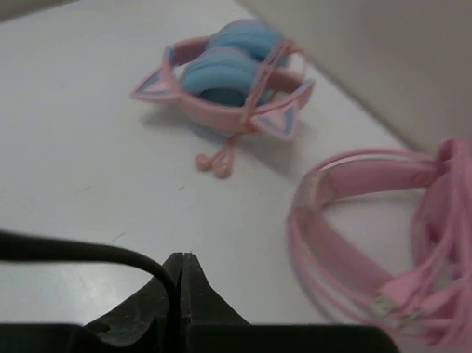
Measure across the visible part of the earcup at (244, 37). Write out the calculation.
Real size ≈ 5.9 cm
Endpoints: (219, 31), (275, 45)
Apparent size = sqrt((275 - 219)^2 + (45 - 31)^2) = 58 px
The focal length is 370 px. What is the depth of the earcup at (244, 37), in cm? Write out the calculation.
Distance = focal length * real size / apparent size = 370 * 5.9 / 58 = 37.6 cm
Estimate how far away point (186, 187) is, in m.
0.36
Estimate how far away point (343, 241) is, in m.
0.27
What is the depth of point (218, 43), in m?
0.37
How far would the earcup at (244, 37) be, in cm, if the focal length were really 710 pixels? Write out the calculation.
Distance = focal length * real size / apparent size = 710 * 5.9 / 58 = 72.2 cm
